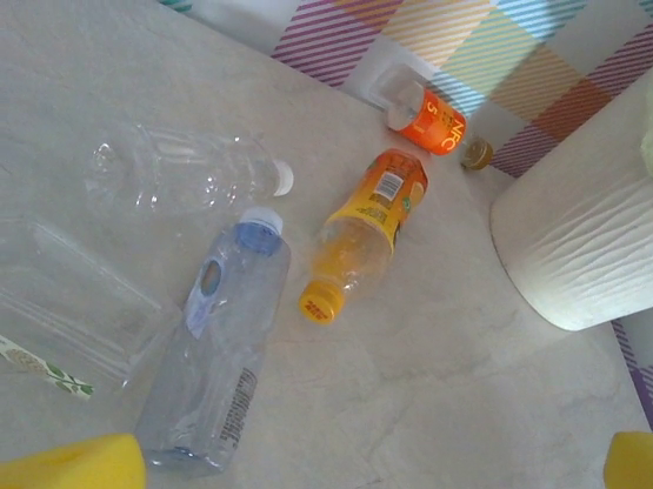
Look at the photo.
In the direction the gripper is pointing, how far off is the blue-capped bottle at 218,353?
(1) 148 mm
(2) 275 mm
(3) 513 mm
(4) 958 mm
1
Still short of the orange bottle at 359,235 after the jaws advance 660 mm straight ahead?
(1) No
(2) Yes
1
How much do the fingers need to go left or right to get in line with the blue-capped bottle at 218,353?
(1) 85 mm right
(2) 85 mm left
2
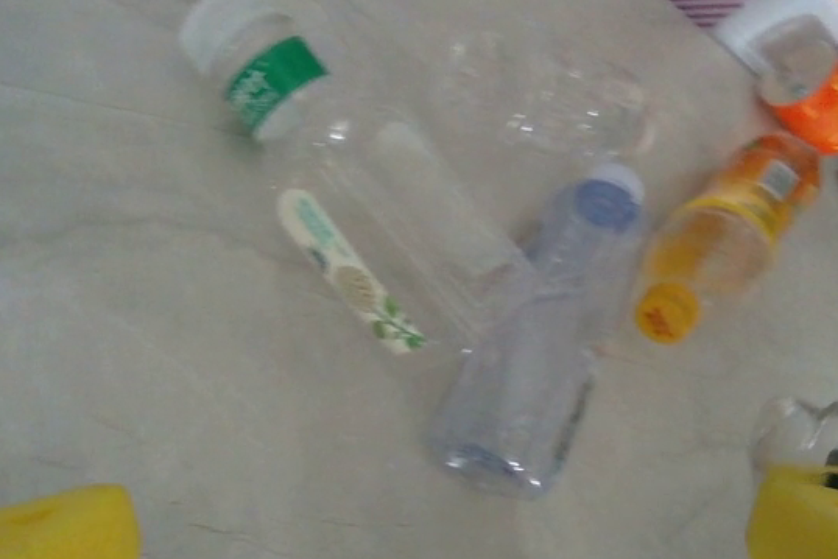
In the direction the gripper is pointing, how far off is the green-label bottle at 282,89?
(1) 19 mm
(2) 39 mm
(3) 80 mm
(4) 164 mm
4
How much do the fingers need to go left or right to get in line with the green-label bottle?
(1) 57 mm right
(2) 57 mm left
2
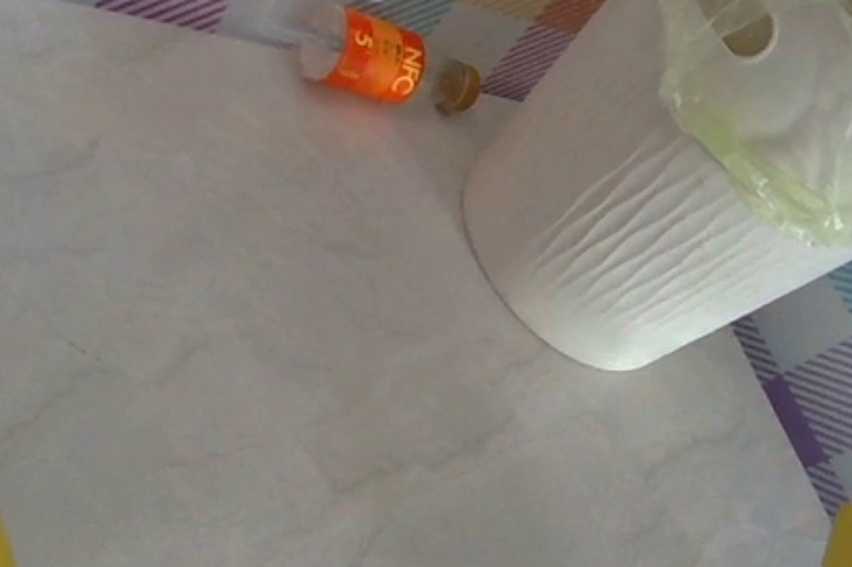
In the direction the gripper is pointing, how far off is the bin at 650,239?
(1) 389 mm
(2) 212 mm
(3) 717 mm
(4) 115 mm
1
How much do the fingers need to go left or right to get in line with the bin at 650,239?
(1) 151 mm right
(2) 151 mm left
1
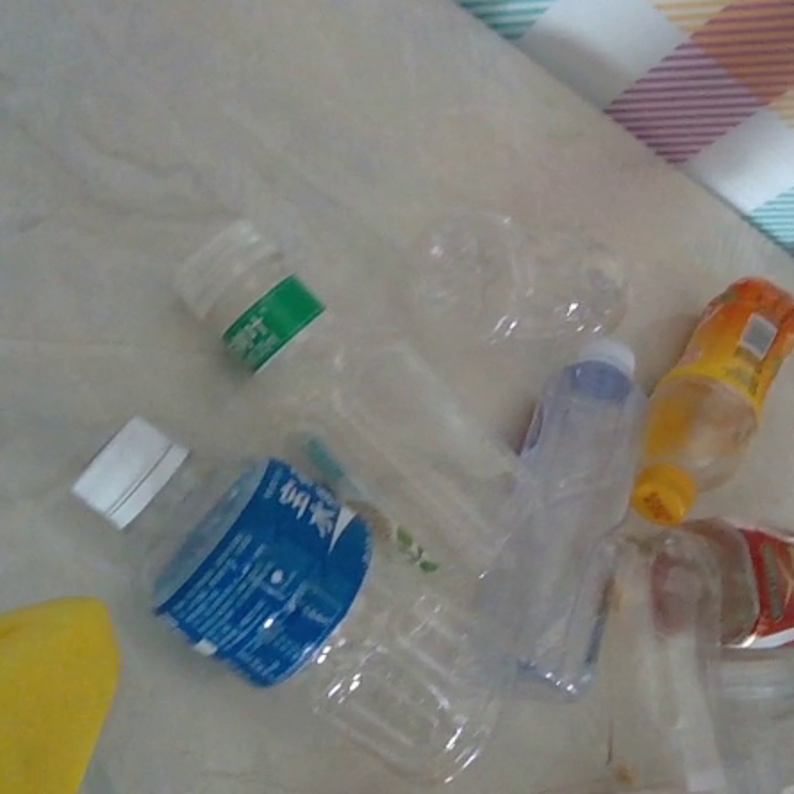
In the direction the gripper is pointing, how far off is the red-label bottle at 780,570?
(1) 98 mm
(2) 205 mm
(3) 426 mm
2
How much do the fingers need to go left or right to get in line with the red-label bottle at 780,570?
(1) 163 mm left
(2) 163 mm right
2
